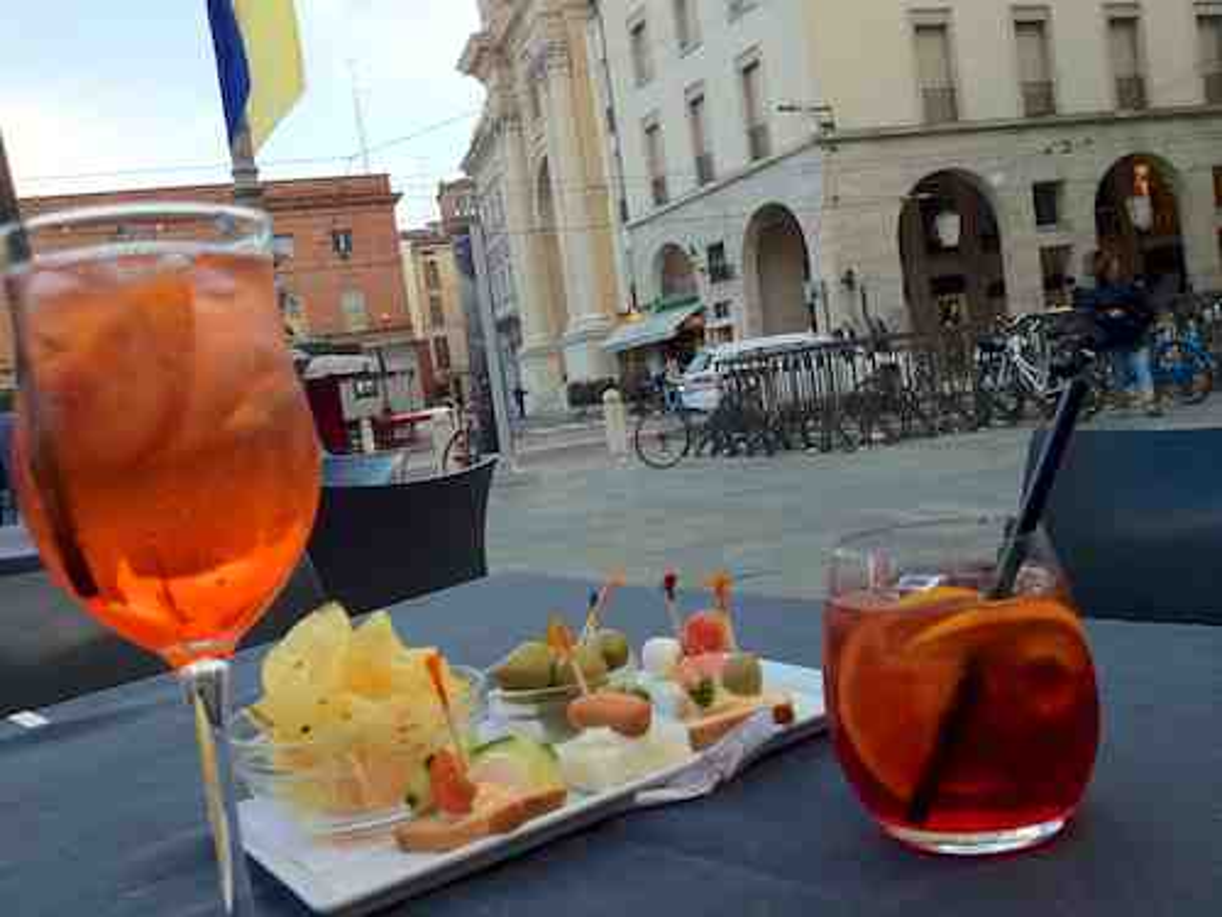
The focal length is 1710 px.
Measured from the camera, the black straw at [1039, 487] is 53.6 cm away.
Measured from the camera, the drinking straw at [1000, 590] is 52.3 cm away.
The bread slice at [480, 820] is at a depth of 55.1 cm.
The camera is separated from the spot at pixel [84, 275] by 48.4 cm.
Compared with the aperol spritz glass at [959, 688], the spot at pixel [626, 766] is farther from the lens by 8.0 cm.
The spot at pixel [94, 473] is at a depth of 47.3 cm.
